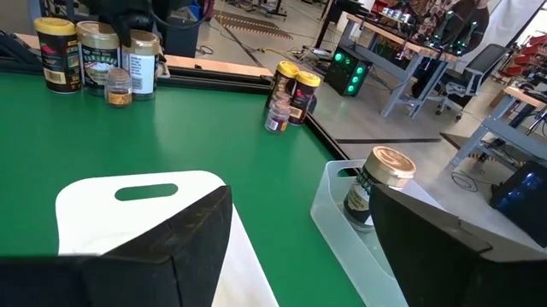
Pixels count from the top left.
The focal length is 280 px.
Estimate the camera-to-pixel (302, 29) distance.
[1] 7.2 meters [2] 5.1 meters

[2] 5.1 meters

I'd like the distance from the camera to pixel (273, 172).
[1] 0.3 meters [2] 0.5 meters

[2] 0.5 meters

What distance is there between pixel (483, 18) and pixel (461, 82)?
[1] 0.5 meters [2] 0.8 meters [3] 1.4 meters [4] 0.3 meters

[2] 0.8 meters

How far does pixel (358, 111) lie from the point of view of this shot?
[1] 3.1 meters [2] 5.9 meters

[1] 3.1 meters

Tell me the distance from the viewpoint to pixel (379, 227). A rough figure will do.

0.1 meters

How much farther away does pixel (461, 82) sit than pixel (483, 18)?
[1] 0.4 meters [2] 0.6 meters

[2] 0.6 meters

